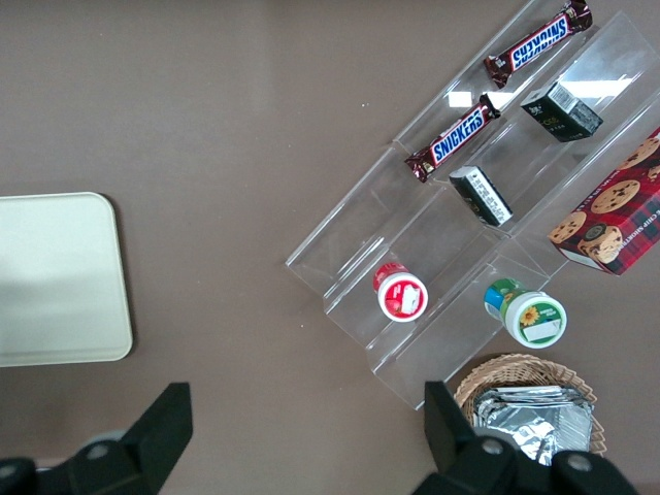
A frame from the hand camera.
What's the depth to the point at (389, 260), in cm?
about 50.7 centimeters
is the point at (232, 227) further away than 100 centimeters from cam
nope
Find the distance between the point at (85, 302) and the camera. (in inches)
about 24.7 inches
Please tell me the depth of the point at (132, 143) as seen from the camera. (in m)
about 0.590 meters
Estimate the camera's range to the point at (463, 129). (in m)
about 0.479 meters
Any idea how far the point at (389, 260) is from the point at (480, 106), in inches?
about 8.2 inches
